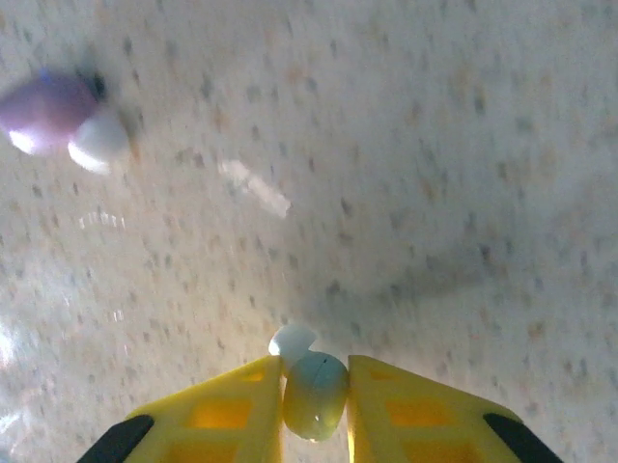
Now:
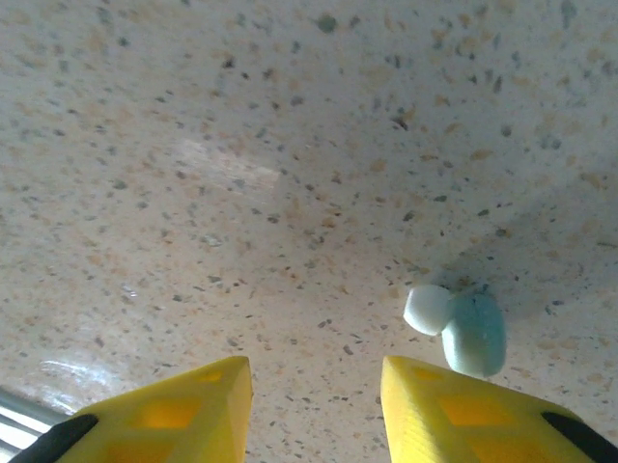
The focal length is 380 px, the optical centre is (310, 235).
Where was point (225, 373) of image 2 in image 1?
on the gripper
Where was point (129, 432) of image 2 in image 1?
on the gripper
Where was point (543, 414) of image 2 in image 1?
on the gripper
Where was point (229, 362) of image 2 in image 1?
on the gripper
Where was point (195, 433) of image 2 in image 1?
on the gripper
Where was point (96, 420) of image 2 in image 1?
on the gripper
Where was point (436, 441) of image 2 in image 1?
on the gripper
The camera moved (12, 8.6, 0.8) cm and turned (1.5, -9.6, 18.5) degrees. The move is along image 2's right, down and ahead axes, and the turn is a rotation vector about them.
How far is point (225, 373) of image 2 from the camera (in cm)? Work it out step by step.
In image 1: it moves with the camera, so can't triangulate
Depth by eye ≈ 7.9 cm
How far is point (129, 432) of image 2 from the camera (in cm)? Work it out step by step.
In image 1: it moves with the camera, so can't triangulate
Depth by eye ≈ 5.9 cm
